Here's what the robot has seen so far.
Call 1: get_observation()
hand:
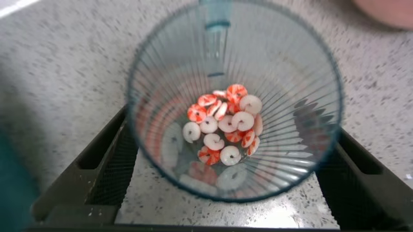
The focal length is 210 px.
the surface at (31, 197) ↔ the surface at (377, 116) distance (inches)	12
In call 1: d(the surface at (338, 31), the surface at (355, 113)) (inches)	3
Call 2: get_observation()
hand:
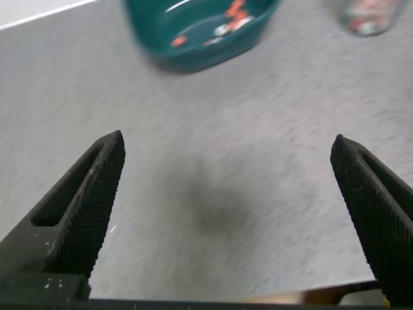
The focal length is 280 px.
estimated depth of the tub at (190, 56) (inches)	14
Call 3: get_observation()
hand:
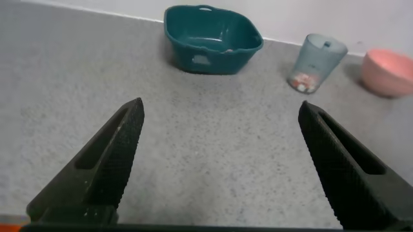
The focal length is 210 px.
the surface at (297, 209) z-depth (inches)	11
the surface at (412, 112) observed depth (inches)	19
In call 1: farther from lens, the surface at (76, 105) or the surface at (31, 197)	surface at (76, 105)
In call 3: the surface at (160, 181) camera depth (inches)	11
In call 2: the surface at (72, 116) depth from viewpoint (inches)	17
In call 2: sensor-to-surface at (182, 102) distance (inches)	16
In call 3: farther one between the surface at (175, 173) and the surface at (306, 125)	surface at (175, 173)
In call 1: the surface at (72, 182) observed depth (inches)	3
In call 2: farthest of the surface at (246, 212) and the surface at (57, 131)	surface at (57, 131)
